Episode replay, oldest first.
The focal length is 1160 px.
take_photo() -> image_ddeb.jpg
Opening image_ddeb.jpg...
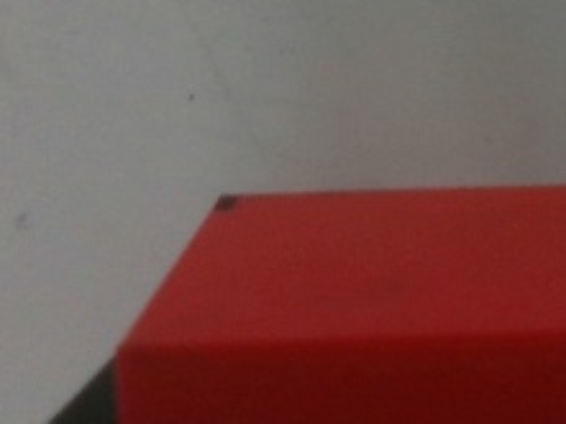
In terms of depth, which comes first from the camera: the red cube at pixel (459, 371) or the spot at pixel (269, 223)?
The red cube at pixel (459, 371).
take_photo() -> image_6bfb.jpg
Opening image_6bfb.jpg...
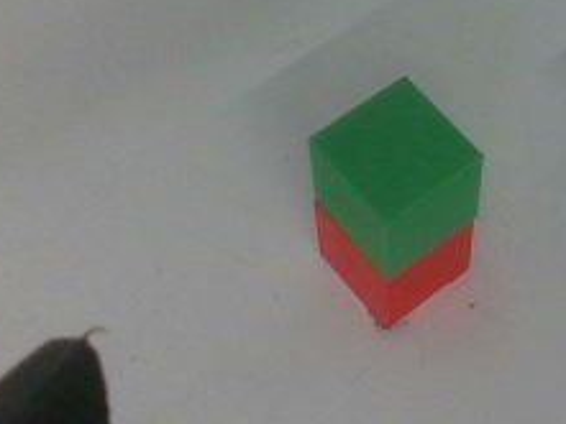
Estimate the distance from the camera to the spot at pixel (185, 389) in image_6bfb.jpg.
526 millimetres.
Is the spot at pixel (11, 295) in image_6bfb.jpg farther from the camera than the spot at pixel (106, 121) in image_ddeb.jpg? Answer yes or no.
Yes.
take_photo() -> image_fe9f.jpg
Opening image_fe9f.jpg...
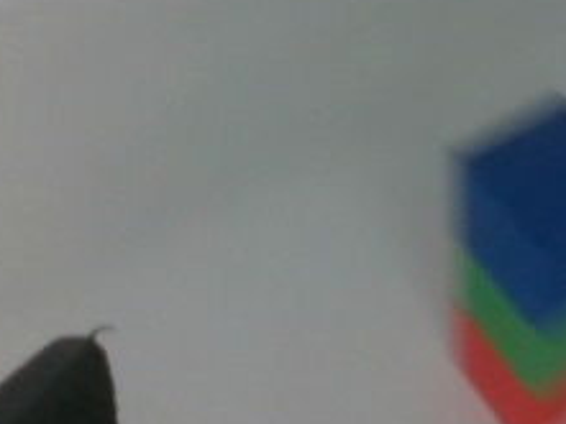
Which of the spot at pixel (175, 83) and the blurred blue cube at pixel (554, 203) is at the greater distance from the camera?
The spot at pixel (175, 83).
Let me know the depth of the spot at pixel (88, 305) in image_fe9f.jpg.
567 millimetres.
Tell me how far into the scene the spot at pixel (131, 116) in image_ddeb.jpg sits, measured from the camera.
178 millimetres.
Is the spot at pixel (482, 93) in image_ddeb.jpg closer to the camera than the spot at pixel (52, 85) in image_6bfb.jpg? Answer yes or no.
Yes.
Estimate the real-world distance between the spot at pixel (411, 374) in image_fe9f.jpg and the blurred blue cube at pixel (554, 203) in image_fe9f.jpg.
161 millimetres.
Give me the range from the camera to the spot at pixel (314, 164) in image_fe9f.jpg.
606 millimetres.
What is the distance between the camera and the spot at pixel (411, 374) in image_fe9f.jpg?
525 millimetres.
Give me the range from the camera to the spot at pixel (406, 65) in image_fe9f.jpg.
643 millimetres.
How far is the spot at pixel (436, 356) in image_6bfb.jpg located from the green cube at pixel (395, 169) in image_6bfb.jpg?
111 millimetres.
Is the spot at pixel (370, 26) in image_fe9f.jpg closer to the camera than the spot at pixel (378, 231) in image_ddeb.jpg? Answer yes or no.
No.
